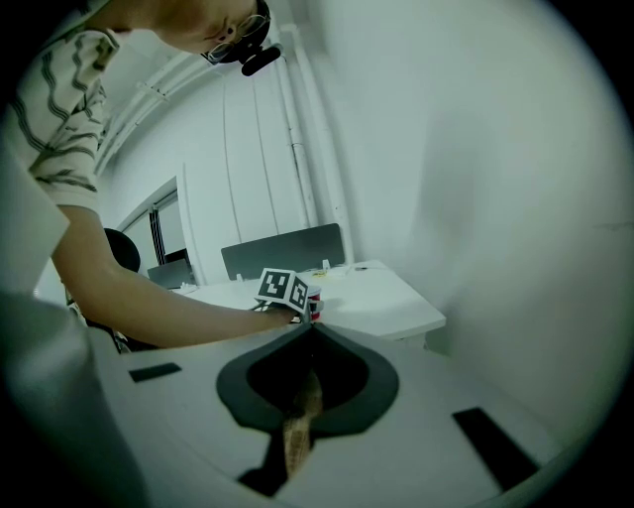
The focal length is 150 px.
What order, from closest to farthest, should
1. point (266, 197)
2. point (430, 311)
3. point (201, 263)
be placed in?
point (430, 311), point (266, 197), point (201, 263)

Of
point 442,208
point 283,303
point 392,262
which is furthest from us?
point 392,262

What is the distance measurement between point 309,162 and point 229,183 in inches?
24.11

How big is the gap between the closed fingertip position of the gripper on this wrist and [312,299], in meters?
0.297

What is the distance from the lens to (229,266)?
95.4 centimetres

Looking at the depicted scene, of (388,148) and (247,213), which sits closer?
(388,148)

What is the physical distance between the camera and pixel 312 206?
0.890m

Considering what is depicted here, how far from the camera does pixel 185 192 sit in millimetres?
1018

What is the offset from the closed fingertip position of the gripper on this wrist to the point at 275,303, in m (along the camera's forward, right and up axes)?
(0.144, -0.061, -0.039)

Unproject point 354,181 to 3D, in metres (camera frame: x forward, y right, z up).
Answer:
(0.910, 0.257, 0.452)

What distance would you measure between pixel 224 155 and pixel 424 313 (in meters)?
1.464

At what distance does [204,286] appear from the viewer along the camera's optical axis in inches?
39.83

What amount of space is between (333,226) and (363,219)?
0.820 ft

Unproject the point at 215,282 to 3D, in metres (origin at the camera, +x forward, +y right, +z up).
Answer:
(1.111, -0.829, -0.265)

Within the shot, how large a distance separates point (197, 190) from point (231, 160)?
0.392m

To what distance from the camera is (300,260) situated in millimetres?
889

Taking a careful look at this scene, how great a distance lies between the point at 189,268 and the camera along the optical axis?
106.0 centimetres

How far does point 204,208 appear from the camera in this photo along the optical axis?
102.9 centimetres

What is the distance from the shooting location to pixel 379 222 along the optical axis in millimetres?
918

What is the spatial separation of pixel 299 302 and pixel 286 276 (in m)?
0.056

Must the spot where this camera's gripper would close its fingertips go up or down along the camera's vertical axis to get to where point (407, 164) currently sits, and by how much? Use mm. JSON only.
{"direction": "up", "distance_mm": 391}

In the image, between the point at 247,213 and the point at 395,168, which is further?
the point at 247,213

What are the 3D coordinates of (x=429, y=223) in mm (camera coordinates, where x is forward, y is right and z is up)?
(449, 403, 94)

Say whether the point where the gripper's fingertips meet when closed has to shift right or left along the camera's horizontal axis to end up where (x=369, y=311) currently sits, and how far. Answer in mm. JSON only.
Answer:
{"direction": "right", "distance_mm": 160}

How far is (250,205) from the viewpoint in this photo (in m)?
0.996

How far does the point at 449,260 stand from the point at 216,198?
4.605 feet

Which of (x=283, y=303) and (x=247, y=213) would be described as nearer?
(x=283, y=303)
